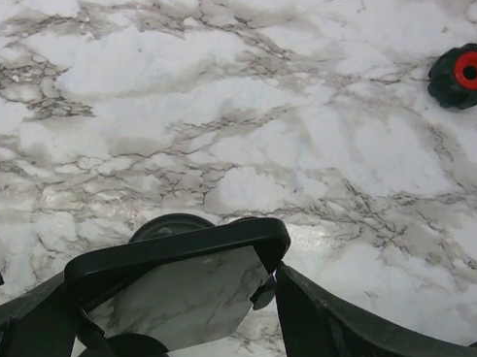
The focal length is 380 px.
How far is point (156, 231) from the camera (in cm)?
36.2
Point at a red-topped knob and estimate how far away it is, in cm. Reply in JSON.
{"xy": [463, 76], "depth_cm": 35.6}
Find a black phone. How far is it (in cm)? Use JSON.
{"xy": [172, 286], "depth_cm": 12.7}
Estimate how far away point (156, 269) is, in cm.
11.3
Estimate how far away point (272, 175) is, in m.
0.38
